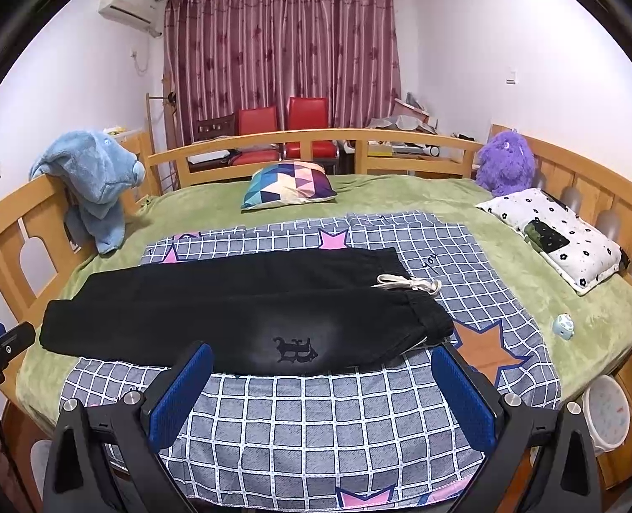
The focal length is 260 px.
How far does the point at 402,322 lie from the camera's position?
416mm

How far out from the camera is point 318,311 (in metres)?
0.457

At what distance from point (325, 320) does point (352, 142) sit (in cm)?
188.6

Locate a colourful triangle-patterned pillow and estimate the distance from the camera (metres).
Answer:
(290, 186), 0.969 metres

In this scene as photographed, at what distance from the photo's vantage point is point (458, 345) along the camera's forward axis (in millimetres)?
389

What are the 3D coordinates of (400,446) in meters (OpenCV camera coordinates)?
(0.112, 0.251, 0.259)

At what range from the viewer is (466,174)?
128.1cm

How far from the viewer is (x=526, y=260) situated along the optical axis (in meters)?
0.614

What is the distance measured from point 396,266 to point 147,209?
1.182 m

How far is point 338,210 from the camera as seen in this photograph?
914 mm

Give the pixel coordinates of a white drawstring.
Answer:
[409,284]

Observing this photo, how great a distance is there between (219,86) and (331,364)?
267.1 centimetres

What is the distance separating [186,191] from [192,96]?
1658 millimetres

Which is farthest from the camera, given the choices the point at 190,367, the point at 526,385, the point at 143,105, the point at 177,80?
the point at 177,80

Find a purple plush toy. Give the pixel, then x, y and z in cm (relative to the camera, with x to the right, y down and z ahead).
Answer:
(505, 163), at (93.4, -47.8, 96.3)

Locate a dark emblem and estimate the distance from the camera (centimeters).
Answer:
(295, 349), 39.8 centimeters

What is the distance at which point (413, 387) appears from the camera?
13.12 inches

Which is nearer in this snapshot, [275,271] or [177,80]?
[275,271]

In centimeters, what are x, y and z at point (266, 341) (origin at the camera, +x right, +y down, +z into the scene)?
(-8.3, 14.2, 40.9)

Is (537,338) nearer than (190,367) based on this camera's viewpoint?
No

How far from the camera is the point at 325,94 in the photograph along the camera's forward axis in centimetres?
216.0
